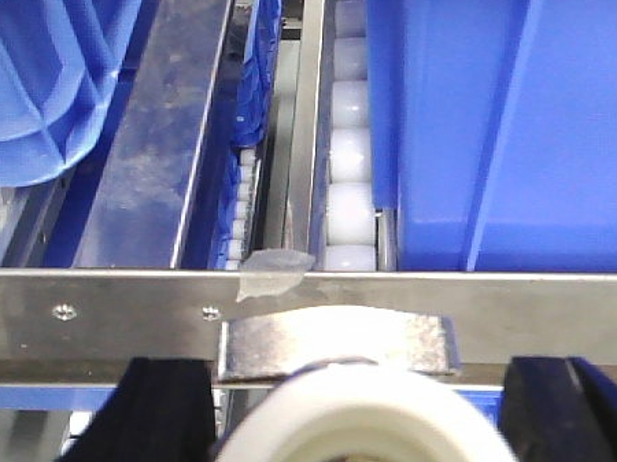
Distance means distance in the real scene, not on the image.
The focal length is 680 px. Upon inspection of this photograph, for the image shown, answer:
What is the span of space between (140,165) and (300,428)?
0.21 metres

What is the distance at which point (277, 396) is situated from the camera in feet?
0.30

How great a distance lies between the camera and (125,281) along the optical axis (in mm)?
252

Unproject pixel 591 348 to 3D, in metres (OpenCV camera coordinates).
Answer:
(0.123, 0.051, 0.288)

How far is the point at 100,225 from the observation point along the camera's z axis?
270 millimetres

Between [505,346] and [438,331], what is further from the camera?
[505,346]

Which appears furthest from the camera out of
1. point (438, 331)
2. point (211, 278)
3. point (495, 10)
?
point (211, 278)

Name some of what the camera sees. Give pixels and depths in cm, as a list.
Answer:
- blue bin (576, 107): 20.2 cm

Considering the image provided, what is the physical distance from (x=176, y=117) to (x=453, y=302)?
141mm

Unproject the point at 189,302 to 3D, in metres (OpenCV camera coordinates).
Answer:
(-0.045, 0.027, 0.260)

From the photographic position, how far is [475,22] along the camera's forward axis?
181 millimetres

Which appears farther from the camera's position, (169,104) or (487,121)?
(169,104)

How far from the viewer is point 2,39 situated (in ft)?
0.84

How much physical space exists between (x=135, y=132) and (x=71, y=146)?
0.109 feet

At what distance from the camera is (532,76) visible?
0.19 metres

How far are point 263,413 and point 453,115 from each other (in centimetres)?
14.2

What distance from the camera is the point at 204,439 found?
10.1 cm

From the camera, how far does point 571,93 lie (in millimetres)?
198
